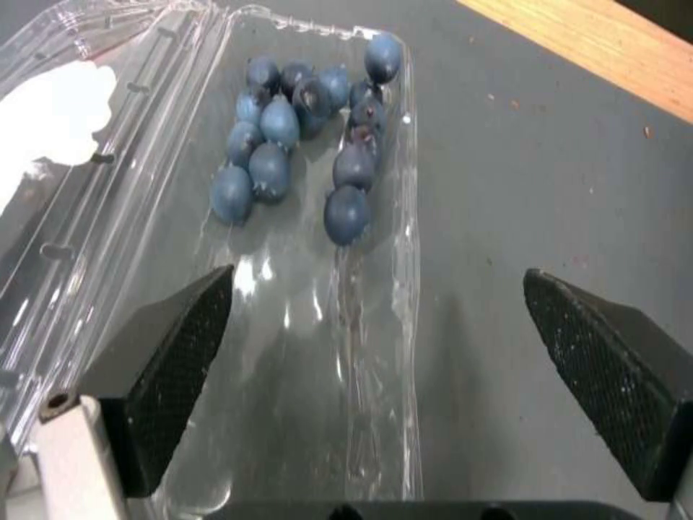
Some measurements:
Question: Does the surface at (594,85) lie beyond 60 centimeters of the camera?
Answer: nope

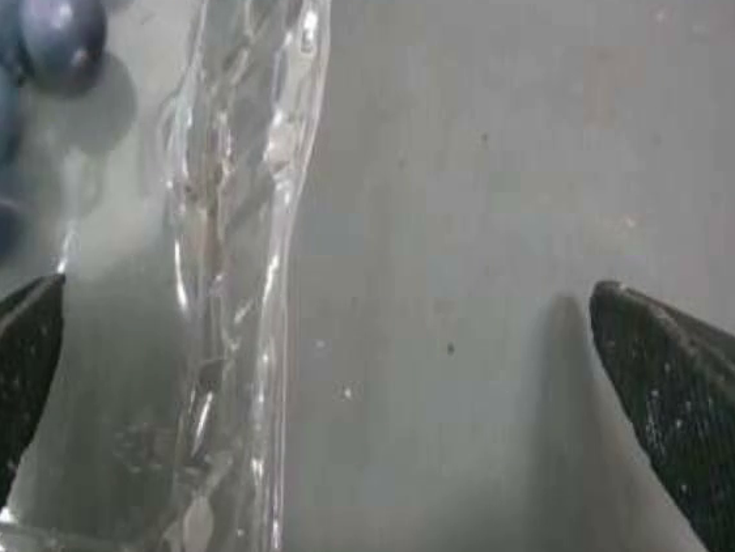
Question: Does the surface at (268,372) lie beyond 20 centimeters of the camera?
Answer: nope

